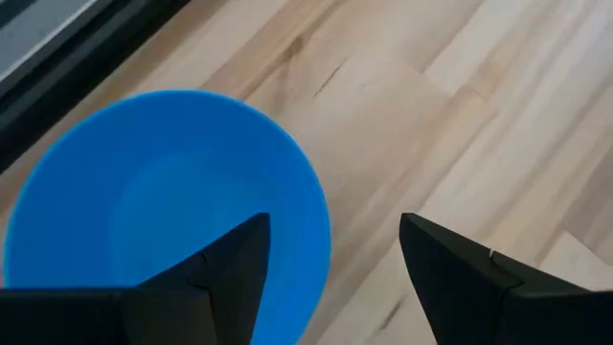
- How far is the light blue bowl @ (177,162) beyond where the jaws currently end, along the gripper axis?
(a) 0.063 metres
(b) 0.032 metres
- a
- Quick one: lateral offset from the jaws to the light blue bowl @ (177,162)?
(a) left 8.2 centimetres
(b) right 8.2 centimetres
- a
